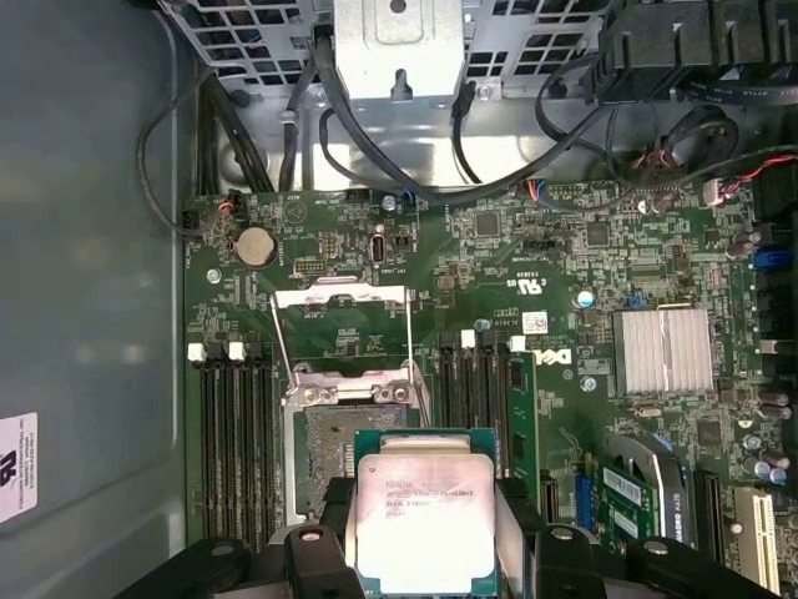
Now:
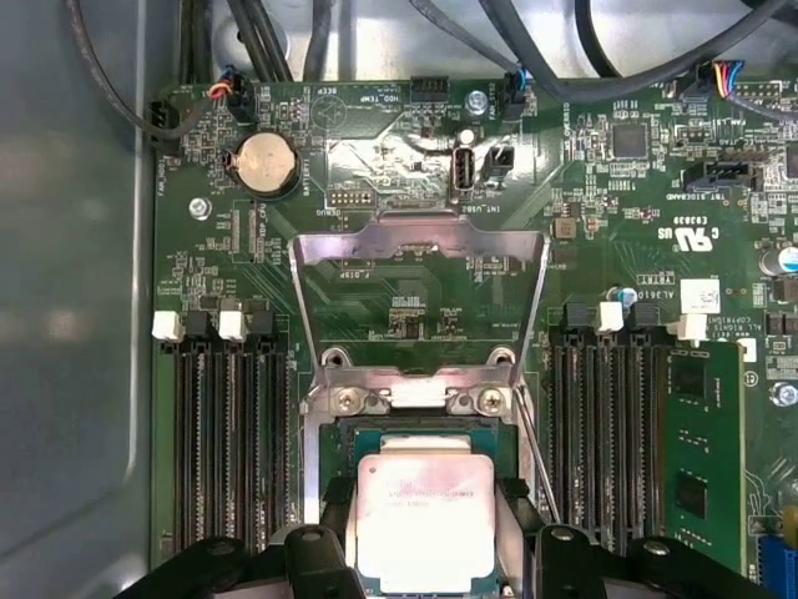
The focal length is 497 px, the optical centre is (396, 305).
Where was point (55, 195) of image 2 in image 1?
[134, 279]
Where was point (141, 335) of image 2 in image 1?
[178, 357]
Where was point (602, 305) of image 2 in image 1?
[463, 331]
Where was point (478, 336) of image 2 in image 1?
[393, 352]
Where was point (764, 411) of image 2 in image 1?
[577, 394]
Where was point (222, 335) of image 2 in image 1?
[231, 357]
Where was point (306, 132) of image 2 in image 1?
[280, 225]
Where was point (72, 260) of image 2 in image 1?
[142, 315]
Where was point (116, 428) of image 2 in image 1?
[165, 417]
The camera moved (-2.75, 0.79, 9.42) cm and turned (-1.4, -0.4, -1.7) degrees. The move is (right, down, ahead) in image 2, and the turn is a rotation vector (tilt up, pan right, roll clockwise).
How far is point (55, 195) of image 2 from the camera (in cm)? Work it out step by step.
Match in image 1: (134, 279)
Lens distortion: small
Corrected for the turn = (134, 279) rotated by (1.4, 0.4, 1.7) degrees = (139, 259)
Disparity in x = 139 - 55 = 84 px
Pixels from centre = 139 - 396 = -257 px
Depth = (focal length × move right - pixels from centre × move ahead) / disparity = (497 × (-2.75) - (-257) × 9.42) / 84 = (-1366.75 - (-2420.94)) / 84 = 1054.19 / 84 = 12.5 cm
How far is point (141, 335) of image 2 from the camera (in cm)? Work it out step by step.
Match in image 1: (178, 357)
Lens distortion: small
Corrected for the turn = (178, 357) rotated by (1.4, 0.4, 1.7) degrees = (181, 338)
Disparity in x = 181 - 141 = 40 px
Pixels from centre = 181 - 396 = -215 px
Depth = (focal length × move right - pixels from centre × move ahead) / disparity = (497 × (-2.75) - (-215) × 9.42) / 40 = (-1366.75 - (-2025.3)) / 40 = 658.55 / 40 = 16.5 cm
